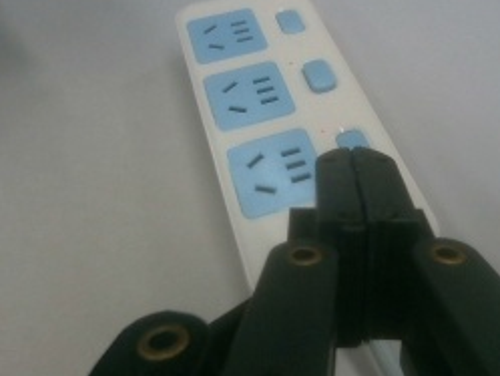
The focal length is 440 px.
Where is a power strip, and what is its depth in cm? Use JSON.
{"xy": [286, 109], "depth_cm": 18.7}
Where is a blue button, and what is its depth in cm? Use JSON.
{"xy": [320, 79], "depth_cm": 19.5}
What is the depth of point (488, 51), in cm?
25.2
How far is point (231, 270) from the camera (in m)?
0.18
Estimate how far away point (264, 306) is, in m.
0.06
